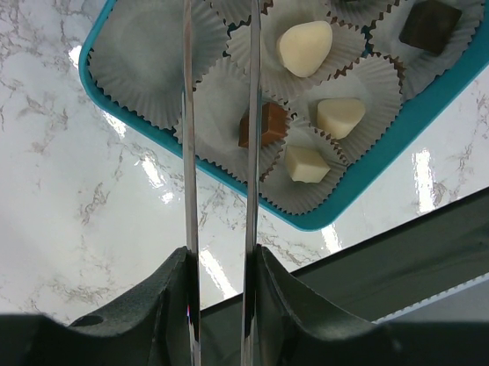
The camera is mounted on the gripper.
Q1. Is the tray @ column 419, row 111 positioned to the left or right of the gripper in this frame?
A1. right

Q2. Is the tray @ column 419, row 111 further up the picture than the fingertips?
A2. yes

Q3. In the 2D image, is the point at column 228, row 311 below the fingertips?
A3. yes

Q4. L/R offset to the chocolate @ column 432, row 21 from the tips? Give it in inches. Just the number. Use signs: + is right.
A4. +5

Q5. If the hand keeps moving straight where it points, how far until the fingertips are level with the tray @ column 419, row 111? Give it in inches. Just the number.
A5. 4

